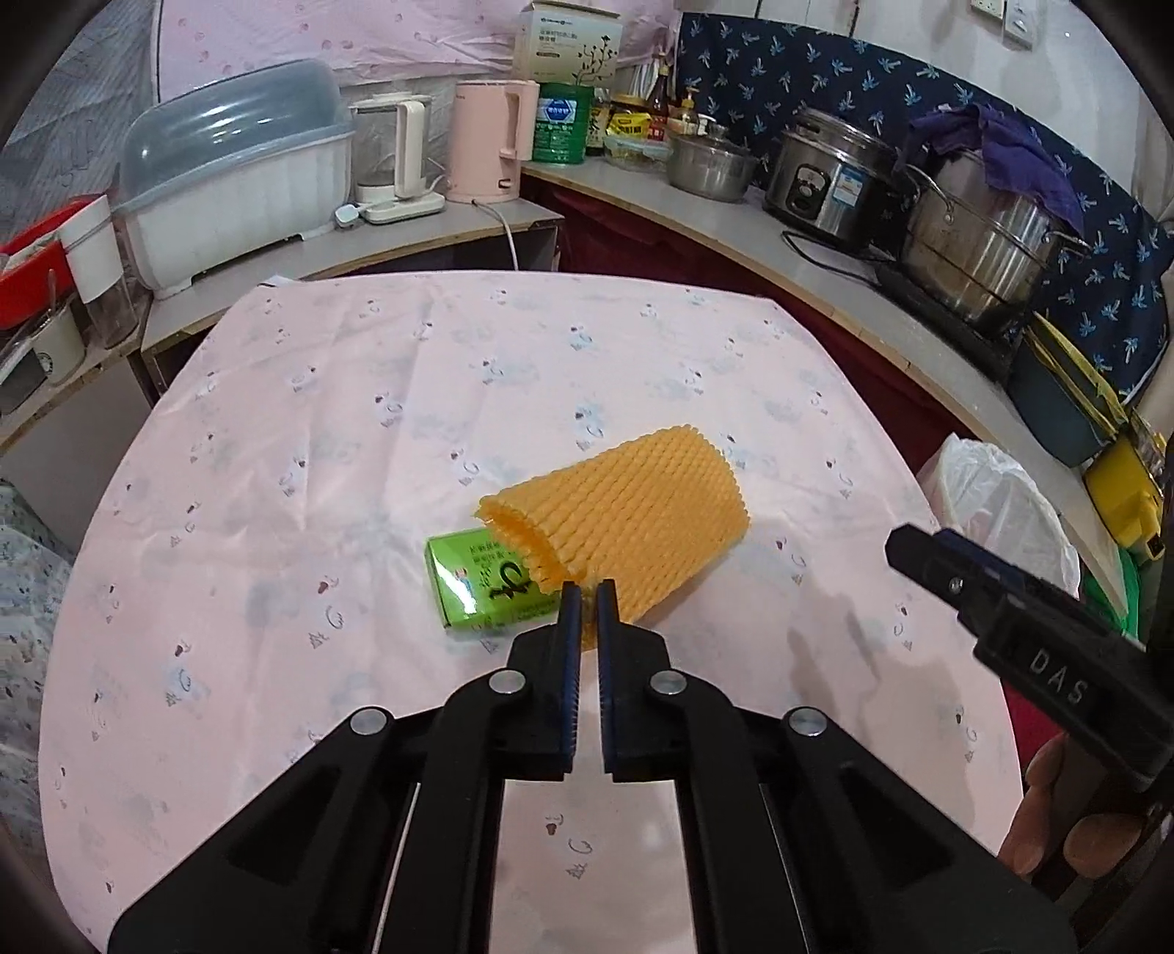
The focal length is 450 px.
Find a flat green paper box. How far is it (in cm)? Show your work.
Position in the image: (478, 587)
Endpoints: (479, 528), (504, 626)
Span in pixels = sqrt((504 - 479)^2 + (626 - 528)^2) = 101 px
Real span ≈ 4.6 cm
Depth = focal length * real span / span in pixels = 450 * 4.6 / 101 = 20.5 cm
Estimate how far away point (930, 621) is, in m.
0.23
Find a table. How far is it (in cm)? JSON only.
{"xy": [294, 456], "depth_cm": 25.4}
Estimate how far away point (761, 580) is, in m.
0.24
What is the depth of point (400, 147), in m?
0.52
